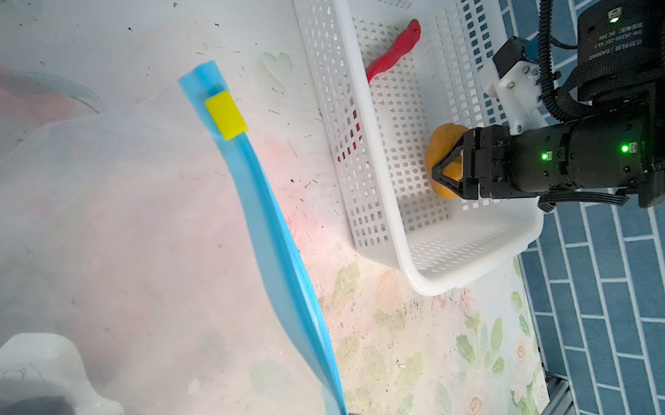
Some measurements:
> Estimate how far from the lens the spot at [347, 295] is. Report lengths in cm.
Roughly 33.1 cm
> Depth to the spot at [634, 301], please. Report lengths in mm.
Roughly 478 mm
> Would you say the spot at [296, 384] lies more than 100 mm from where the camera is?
Yep
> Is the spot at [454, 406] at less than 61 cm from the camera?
Yep
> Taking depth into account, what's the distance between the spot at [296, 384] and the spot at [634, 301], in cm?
Roughly 56.1 cm
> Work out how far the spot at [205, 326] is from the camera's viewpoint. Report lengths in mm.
Roughly 253 mm
